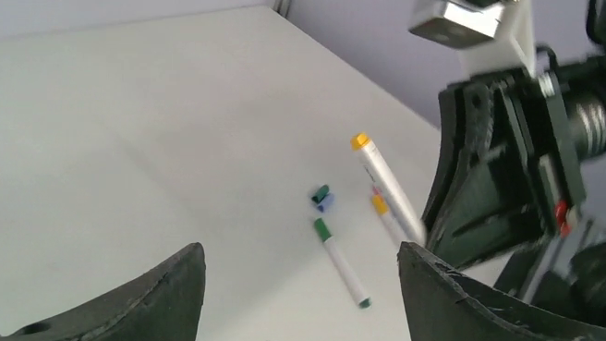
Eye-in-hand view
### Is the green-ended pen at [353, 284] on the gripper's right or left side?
right

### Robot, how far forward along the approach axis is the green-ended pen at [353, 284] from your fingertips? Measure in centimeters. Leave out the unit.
13.7

